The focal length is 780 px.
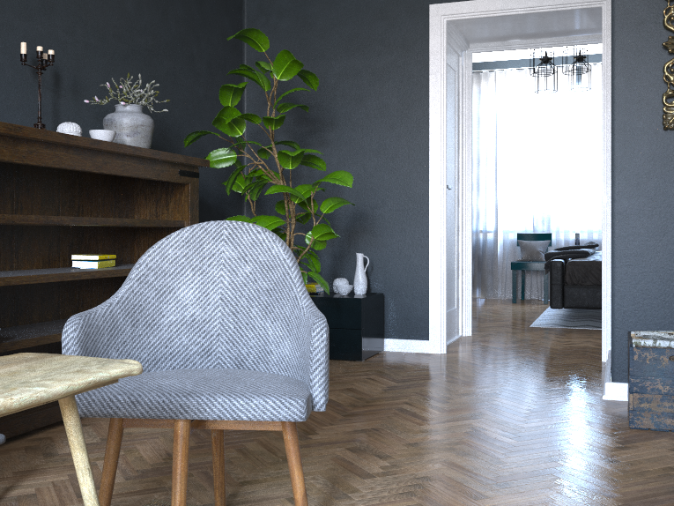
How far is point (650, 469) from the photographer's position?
258cm

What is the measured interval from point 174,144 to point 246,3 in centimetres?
143

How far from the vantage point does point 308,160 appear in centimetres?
445

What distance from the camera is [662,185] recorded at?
3583 mm

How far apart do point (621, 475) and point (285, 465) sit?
1.09 meters

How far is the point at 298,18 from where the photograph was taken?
541 centimetres

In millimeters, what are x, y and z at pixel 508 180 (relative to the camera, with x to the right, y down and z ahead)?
(2075, -878, 9381)

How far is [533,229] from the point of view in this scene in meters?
9.30

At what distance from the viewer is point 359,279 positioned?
4.99 metres

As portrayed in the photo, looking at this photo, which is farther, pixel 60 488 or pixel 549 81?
pixel 549 81

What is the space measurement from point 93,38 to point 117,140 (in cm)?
63

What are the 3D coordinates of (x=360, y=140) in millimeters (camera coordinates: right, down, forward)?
(162, -762, 5275)

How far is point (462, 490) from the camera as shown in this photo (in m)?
2.37

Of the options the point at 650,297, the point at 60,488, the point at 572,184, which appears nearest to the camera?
the point at 60,488

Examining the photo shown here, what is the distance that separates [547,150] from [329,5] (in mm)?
4672

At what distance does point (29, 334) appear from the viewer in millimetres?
3161

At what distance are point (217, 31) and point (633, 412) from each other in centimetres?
356

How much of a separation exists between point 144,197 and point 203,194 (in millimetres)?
829

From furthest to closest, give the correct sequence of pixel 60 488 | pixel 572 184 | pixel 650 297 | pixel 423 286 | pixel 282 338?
pixel 572 184, pixel 423 286, pixel 650 297, pixel 60 488, pixel 282 338

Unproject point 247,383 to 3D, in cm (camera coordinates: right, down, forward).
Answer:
(-21, 31, 188)

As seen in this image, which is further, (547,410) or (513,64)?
(513,64)

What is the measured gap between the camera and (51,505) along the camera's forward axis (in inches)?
88.7
